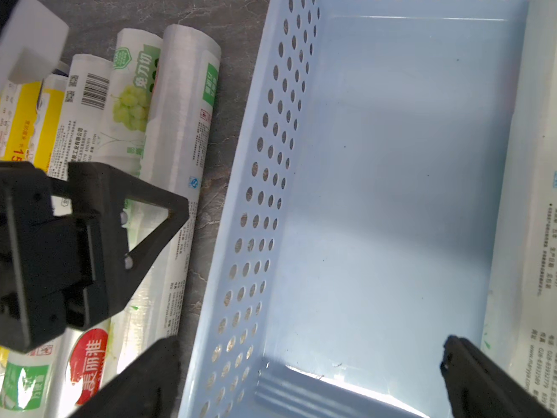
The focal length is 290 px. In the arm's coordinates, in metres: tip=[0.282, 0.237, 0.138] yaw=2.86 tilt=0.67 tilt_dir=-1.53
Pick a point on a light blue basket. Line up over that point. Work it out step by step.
Light blue basket: pixel (350, 270)
Spot straight below the gripper: (348, 298)
Error right in the picture ≈ 0.002 m
Error up in the picture ≈ 0.019 m
Picture right, in the arm's axes = (cos(yaw), sin(yaw)) = (cos(2.86), sin(2.86)) = (-0.961, 0.278)
Picture up, in the arm's axes = (-sin(yaw), cos(yaw)) = (-0.278, -0.961)
Move = error right × picture right + error up × picture up = 0.002 × (-0.961, 0.278) + 0.019 × (-0.278, -0.961) = (-0.007, -0.018) m
Target = tip + move = (0.282, 0.237) + (-0.007, -0.018) = (0.275, 0.219) m
Distance to move = √((-0.007)² + (-0.018)²) = 0.019 m
Lined up already (within 0.02 m)? 0.019 < 0.02, so yes
